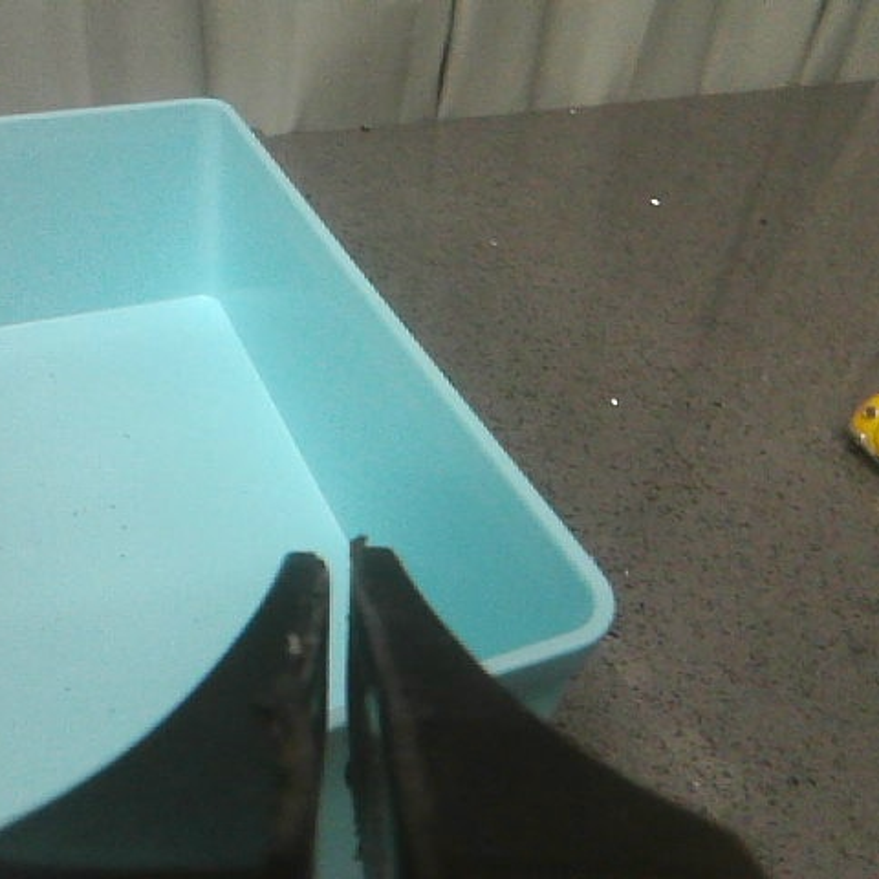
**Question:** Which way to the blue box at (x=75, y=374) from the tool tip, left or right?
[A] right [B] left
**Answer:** B

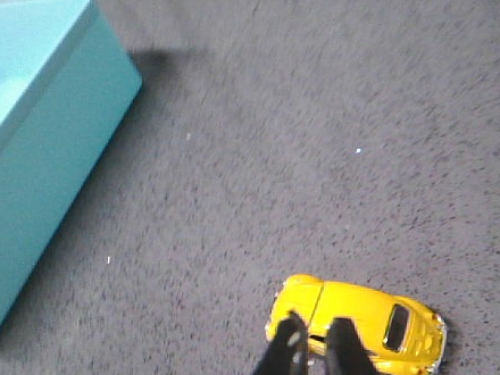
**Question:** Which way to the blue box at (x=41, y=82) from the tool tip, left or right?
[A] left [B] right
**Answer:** A

